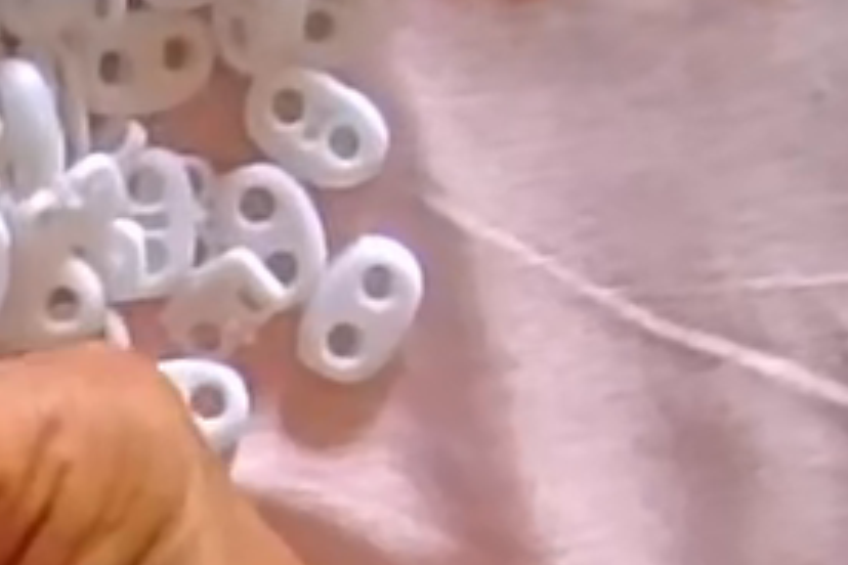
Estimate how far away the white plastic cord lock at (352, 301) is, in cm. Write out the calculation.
Opposite edges: (401, 244), (321, 375)
Actual size: about 2.3 cm
Size in pixels = sqrt((401 - 321)^2 + (375 - 244)^2) = 153 px
Focal length: about 2060 px
Depth = focal length * actual size / size in pixels = 2060 * 2.3 / 153 = 31.0 cm
